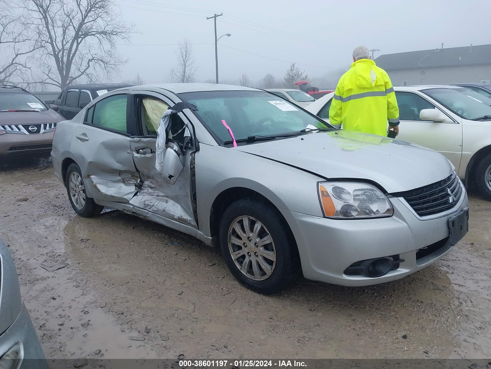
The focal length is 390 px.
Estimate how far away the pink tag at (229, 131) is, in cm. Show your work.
Edge pixels: (223, 119), (236, 147)
True span ≈ 26.3 cm
Apparent span = √((236 − 223)² + (147 − 119)²) = 31 px
Distance = focal length × true span ÷ apparent span = 390 × 26.3 ÷ 31 = 330.9 cm
